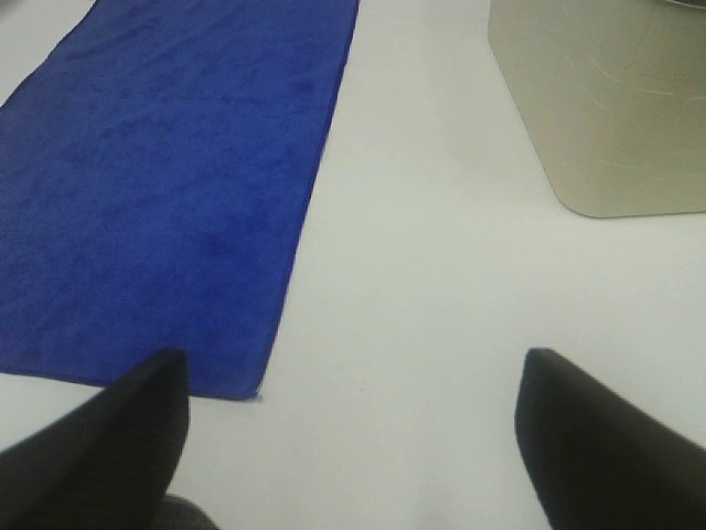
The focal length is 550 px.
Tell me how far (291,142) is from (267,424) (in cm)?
26.8

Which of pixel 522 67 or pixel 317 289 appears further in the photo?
pixel 522 67

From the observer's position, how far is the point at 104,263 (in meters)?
0.432

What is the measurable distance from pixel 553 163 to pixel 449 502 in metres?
0.290

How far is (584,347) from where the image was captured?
0.389 metres

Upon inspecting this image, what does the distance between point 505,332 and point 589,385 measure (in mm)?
308

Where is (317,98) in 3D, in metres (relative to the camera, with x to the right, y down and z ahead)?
(-0.037, -0.149, 0.561)

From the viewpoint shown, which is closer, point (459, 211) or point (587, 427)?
point (587, 427)

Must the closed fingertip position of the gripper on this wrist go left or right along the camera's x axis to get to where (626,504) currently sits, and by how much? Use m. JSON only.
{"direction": "right", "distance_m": 0.039}

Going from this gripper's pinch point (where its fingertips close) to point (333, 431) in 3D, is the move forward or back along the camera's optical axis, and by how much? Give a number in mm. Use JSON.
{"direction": "forward", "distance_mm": 234}

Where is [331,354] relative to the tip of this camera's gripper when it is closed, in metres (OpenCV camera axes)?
(-0.015, 0.045, 0.267)

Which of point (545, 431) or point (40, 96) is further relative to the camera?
point (40, 96)

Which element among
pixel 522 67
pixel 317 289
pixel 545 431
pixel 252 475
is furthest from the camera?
pixel 522 67

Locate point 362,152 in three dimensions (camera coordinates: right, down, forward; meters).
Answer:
(0.009, -0.087, 0.515)

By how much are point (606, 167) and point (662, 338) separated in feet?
0.419

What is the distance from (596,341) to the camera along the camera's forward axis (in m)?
0.392

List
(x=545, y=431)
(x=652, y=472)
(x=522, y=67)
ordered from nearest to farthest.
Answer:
(x=652, y=472) → (x=545, y=431) → (x=522, y=67)

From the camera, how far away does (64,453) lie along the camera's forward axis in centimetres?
7.7

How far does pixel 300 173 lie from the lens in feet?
1.625

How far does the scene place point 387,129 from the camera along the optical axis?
536 millimetres

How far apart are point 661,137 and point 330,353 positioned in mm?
271

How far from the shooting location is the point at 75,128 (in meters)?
0.526

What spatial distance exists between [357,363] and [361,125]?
0.253 meters

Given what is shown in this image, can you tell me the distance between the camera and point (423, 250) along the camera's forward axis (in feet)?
1.460

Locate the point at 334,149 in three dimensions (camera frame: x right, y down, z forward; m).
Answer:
(-0.017, -0.090, 0.518)

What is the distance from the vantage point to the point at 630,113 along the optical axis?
367 mm

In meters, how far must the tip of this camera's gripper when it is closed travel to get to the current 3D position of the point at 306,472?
0.245
